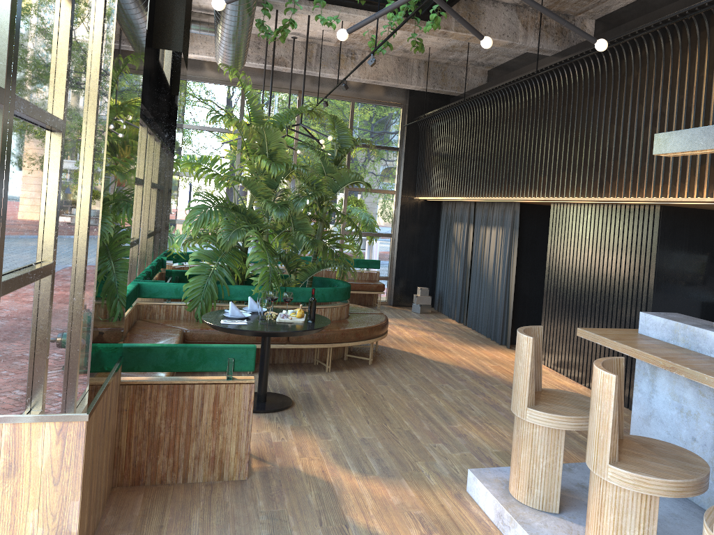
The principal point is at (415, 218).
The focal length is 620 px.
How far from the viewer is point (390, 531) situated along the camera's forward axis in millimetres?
3431

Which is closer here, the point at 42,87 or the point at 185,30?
the point at 42,87

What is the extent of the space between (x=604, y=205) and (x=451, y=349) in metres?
2.87

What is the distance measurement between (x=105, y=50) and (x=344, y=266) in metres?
4.89

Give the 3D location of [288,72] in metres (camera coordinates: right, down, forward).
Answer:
(-2.16, -2.46, 10.43)

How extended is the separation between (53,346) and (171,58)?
452 centimetres

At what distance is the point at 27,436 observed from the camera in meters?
2.66

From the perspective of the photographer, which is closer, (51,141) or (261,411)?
(51,141)

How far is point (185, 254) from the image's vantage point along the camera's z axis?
10039 millimetres

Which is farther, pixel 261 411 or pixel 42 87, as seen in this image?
pixel 261 411

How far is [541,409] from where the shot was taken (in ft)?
11.5

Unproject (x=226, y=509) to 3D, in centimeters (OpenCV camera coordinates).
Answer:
(-108, 167, 354)

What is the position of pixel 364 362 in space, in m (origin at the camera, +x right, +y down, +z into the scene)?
(-0.60, 1.67, 7.15)

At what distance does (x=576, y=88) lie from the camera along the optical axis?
21.5 ft

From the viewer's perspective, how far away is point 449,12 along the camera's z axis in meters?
2.87

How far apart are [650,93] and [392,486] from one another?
3839 mm

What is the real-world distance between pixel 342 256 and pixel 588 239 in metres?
3.26

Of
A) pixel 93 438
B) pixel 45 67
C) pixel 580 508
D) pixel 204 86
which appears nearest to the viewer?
pixel 45 67

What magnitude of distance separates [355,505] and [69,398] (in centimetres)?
179

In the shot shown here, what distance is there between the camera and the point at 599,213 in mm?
6804

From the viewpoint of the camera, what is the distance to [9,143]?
2.61 m

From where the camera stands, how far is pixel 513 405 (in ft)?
12.0

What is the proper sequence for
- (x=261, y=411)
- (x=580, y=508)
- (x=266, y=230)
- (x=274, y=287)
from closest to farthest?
(x=580, y=508)
(x=261, y=411)
(x=274, y=287)
(x=266, y=230)
